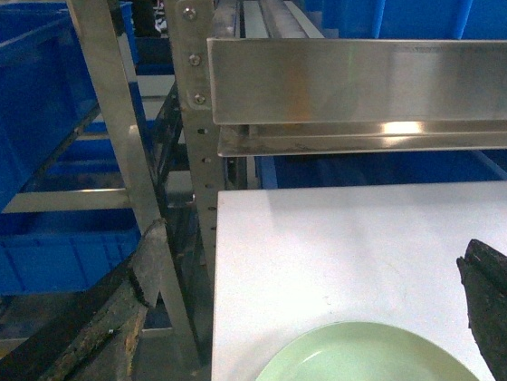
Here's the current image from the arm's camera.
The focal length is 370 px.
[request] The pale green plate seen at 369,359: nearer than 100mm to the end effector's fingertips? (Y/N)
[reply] N.
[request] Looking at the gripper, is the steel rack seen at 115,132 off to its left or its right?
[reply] Left.
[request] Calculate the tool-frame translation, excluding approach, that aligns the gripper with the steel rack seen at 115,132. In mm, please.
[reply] Left by 195mm and down by 103mm.
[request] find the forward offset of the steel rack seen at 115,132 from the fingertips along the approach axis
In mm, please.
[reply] Approximately 315mm.
